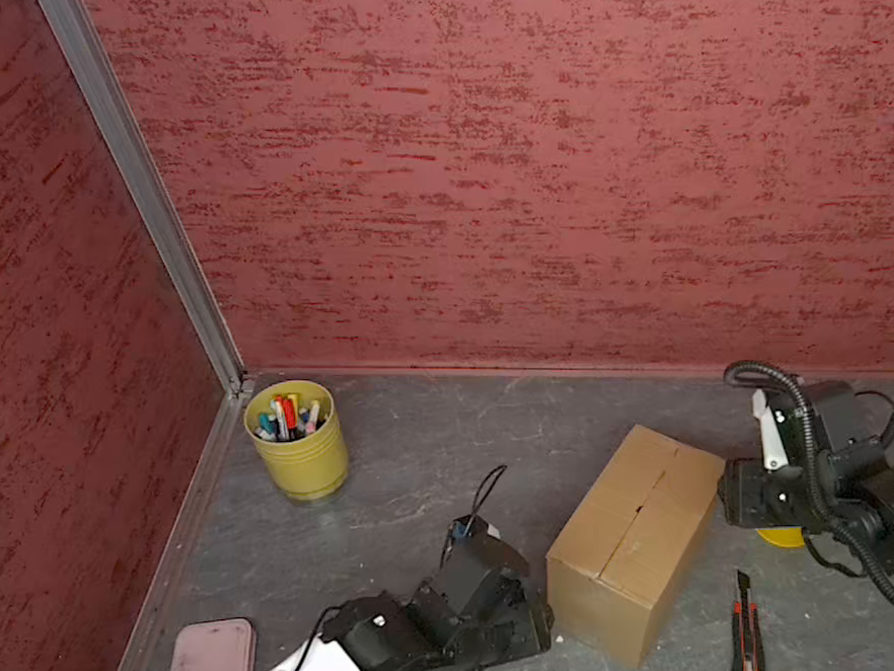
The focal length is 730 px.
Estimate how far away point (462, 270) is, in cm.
109.8
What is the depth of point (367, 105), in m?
0.906
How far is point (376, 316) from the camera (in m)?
1.171
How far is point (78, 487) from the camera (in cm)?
87.2
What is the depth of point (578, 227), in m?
1.042
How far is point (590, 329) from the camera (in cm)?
119.8
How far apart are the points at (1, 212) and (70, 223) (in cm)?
11.2
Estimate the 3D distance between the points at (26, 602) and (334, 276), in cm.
58.2
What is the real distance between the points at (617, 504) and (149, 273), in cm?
72.8
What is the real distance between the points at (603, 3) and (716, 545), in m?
0.688
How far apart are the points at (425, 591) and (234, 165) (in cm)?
69.3
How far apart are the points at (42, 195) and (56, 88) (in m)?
0.130
